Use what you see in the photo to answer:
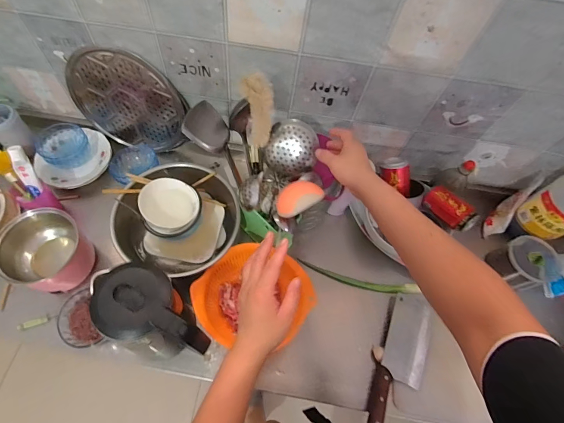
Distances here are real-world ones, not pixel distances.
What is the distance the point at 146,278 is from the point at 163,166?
364 mm

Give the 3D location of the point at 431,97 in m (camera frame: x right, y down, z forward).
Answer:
(0.319, -0.247, 0.713)

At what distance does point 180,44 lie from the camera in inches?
25.92

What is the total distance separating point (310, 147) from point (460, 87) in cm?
34.6

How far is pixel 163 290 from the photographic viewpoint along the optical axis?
50.3 cm

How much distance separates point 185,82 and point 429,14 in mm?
514

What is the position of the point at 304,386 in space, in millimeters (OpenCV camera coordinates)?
(54, 442, 792)

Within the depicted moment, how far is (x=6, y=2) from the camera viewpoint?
2.065 feet

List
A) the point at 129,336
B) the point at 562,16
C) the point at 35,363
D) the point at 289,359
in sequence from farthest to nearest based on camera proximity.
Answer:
the point at 35,363
the point at 289,359
the point at 562,16
the point at 129,336

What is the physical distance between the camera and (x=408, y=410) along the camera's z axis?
0.673 m

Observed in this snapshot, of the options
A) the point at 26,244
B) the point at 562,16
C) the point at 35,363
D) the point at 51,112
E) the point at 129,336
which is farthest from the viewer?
the point at 35,363

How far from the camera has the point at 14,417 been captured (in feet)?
4.156

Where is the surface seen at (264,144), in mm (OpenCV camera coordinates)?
(-36, -128, 606)

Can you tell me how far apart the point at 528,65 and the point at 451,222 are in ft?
1.111

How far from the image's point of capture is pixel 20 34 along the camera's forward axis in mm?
700

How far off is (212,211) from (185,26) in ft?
1.372

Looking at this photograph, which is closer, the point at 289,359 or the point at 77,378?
the point at 289,359

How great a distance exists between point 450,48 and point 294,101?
318mm

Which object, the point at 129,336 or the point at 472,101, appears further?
the point at 472,101

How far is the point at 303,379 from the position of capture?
0.795 metres

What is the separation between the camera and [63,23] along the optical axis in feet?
2.132

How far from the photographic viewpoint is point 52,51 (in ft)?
2.332

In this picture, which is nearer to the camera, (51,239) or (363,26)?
(363,26)
